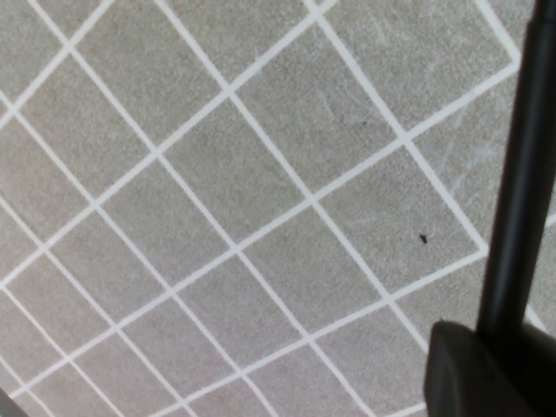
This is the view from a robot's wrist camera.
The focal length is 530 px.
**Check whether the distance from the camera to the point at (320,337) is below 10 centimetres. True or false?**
false

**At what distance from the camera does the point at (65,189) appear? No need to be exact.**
about 23 centimetres

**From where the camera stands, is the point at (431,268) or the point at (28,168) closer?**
the point at (431,268)

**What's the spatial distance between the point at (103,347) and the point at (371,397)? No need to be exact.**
about 13 centimetres

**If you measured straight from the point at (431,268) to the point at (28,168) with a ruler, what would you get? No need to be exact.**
about 18 centimetres

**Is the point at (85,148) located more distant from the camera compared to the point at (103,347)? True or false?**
false

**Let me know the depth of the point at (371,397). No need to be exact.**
about 23 centimetres

